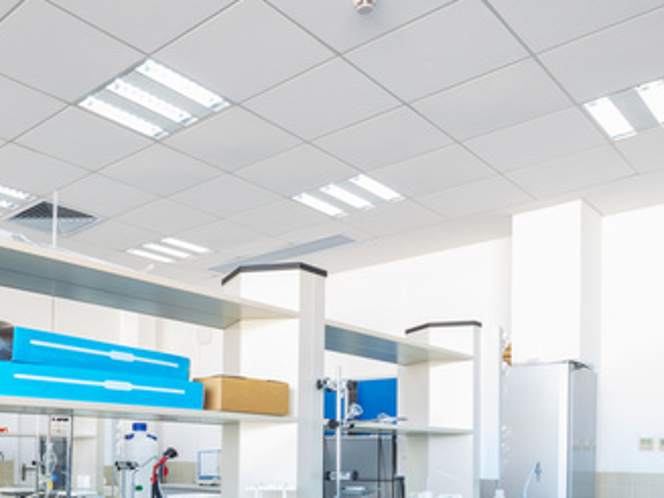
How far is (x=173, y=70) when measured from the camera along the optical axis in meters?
3.58

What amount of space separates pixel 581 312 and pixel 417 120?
220 centimetres

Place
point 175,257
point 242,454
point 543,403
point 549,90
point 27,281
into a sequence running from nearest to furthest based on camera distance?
point 27,281 < point 242,454 < point 549,90 < point 543,403 < point 175,257

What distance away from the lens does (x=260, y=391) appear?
7.58 ft

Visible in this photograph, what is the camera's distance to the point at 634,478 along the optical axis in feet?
18.6

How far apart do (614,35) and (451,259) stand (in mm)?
3525

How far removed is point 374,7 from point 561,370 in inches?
117

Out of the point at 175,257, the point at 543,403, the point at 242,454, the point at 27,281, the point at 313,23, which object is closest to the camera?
the point at 27,281

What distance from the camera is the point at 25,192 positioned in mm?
5062

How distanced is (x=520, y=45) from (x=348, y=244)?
3.29 metres

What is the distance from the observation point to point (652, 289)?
584 centimetres

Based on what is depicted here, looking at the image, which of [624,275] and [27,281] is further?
[624,275]

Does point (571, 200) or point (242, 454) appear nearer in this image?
point (242, 454)

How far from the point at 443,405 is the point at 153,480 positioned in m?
2.50

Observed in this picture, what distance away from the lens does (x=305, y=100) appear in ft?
12.9

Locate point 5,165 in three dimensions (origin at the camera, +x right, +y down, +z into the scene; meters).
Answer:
(-2.04, -0.53, 4.58)

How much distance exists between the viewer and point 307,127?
4241 millimetres

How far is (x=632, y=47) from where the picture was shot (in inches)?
143

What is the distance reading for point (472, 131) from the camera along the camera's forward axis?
4405 mm

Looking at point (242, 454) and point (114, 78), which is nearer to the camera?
point (242, 454)

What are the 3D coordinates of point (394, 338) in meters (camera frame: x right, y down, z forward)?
(0.23, 0.35, 3.09)

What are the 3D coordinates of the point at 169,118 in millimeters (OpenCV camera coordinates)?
(-884, -706, 4132)

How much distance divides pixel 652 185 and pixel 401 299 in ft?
7.83
